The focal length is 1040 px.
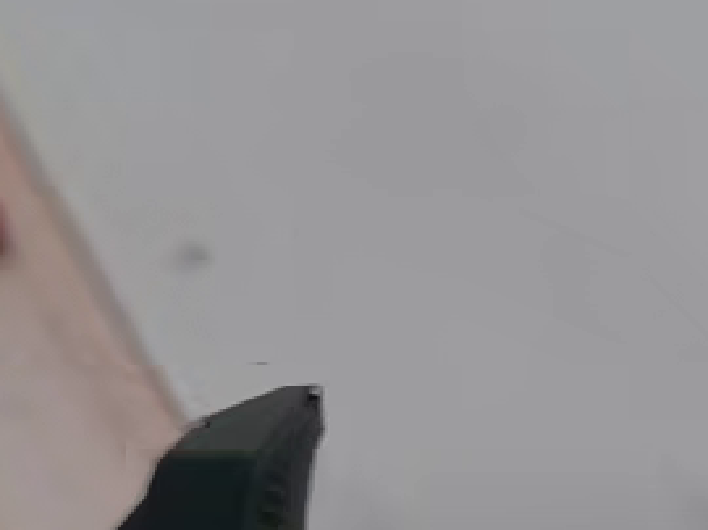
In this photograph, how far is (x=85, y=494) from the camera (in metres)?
0.162

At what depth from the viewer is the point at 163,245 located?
18.6 cm

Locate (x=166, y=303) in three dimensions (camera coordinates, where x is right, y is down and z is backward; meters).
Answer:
(-0.031, 0.007, -0.180)

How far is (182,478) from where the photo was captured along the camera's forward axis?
0.076 metres

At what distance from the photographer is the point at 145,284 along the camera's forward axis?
0.596 feet

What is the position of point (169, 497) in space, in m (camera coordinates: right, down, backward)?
(-0.013, 0.017, -0.074)

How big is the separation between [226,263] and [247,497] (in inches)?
4.44

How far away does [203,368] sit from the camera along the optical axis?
0.173 meters

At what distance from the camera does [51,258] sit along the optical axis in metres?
0.183

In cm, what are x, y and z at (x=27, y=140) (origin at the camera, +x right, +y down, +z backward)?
(-5.9, -2.2, -19.5)

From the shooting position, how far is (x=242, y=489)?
7.4 centimetres

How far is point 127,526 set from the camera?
73 millimetres

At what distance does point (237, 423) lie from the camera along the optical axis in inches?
3.50
